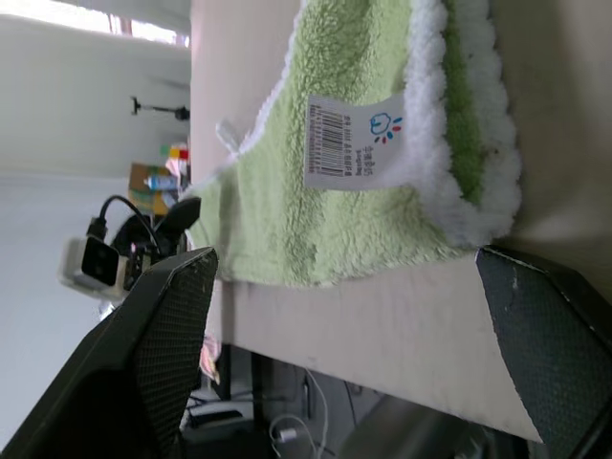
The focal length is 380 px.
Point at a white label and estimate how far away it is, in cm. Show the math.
Location: (355, 142)
Endpoints: (305, 142), (402, 142)
Size in pixels = 402 − 305 = 97 px
True size ≈ 3.0 cm
Distance = focal length × true size / size in pixels = 380 × 3.0 / 97 = 11.8 cm
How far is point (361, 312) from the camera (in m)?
0.157
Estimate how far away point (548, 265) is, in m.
0.073
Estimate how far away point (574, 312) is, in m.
0.063
